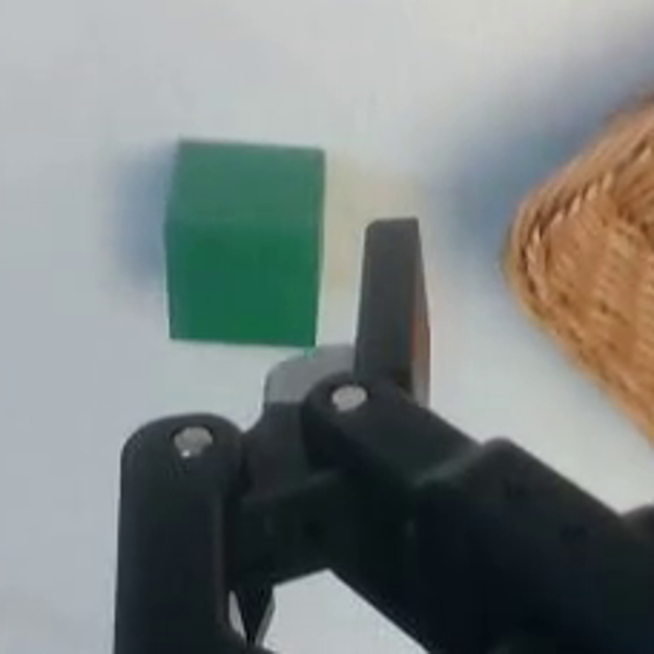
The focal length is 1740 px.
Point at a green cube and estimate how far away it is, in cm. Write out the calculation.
Pixel: (245, 202)
Opposite edges: (238, 341), (246, 143)
Size in the image = √((246 − 238)² + (341 − 143)²) = 198 px
True size ≈ 6.7 cm
Distance = focal length × true size / size in the image = 1740 × 6.7 / 198 = 58.9 cm
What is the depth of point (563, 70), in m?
0.578
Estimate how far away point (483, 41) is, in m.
0.570
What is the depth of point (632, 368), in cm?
58.9
